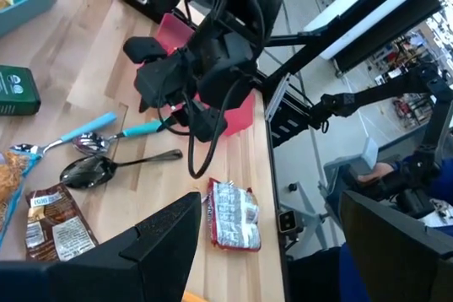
Gripper needs to face the ramen packet @ [232, 206]. What's the shift across and up/down? Report lengths in m.

0.038 m to the left / 0.205 m down.

Gripper needs to face the brown sachet @ [60, 236]. What's the shift across and up/down? Report lengths in m.

0.227 m to the left / 0.141 m down.

Would you say the teal plastic handle @ [108, 118] is left or right of the gripper?

Left.

Measured only along the gripper's pointing direction, how far away from the fingertips is the brown sachet @ [60, 236]? Report lengths in m.

0.165 m.

From this vantage point, how far off is the ramen packet @ [232, 206]? Report lengths in m.

0.502 m.

